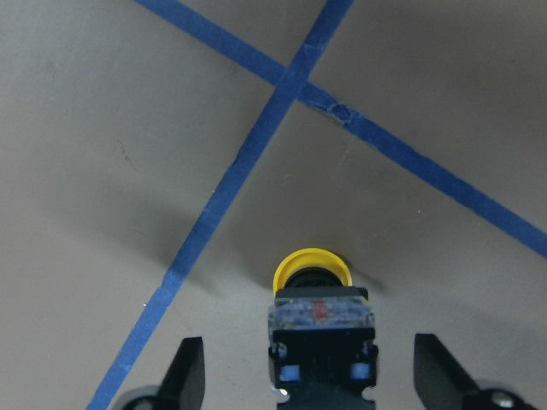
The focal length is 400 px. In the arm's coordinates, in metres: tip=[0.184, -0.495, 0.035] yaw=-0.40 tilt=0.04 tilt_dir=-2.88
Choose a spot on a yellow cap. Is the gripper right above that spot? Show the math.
Yellow cap: pixel (308, 256)
Going straight down, the gripper lands at: (306, 348)
Gap right in the picture ≈ 0.004 m
Gap up in the picture ≈ 0.028 m
Picture right, in the arm's axes = (cos(yaw), sin(yaw)) = (cos(-0.40), sin(-0.40)) = (0.921, -0.389)
Picture up, in the arm's axes = (-sin(yaw), cos(yaw)) = (0.389, 0.921)
Move = gap right × picture right + gap up × picture up = 0.004 × (0.921, -0.389) + 0.028 × (0.389, 0.921) = (0.015, 0.024) m
New position = tip + move = (0.184, -0.495) + (0.015, 0.024) = (0.199, -0.471) m
Length of the move = √(0.015² + 0.024²) = 0.028 m
Lined up (within 0.02 m)? 0.028 ≥ 0.02, so no
